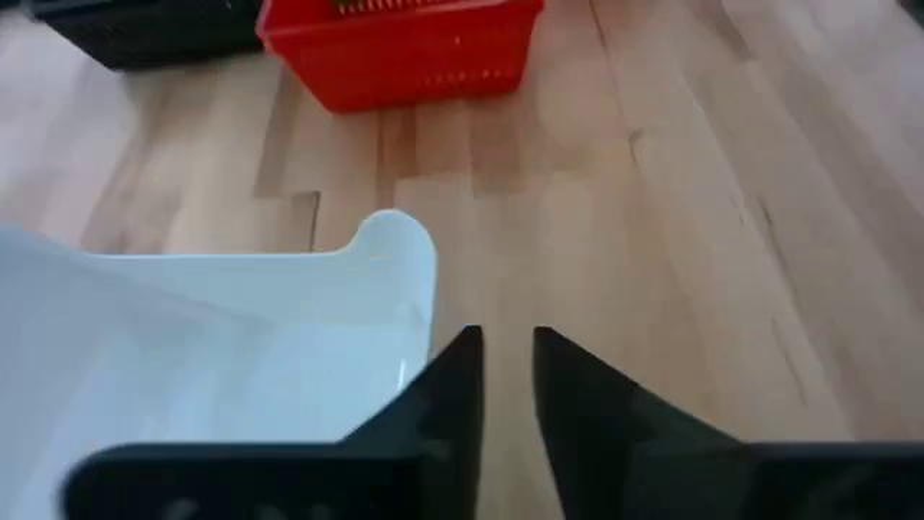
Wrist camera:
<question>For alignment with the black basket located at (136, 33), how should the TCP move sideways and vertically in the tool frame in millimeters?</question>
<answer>left: 243 mm / up: 97 mm</answer>
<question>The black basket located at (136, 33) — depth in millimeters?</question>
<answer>325 mm</answer>
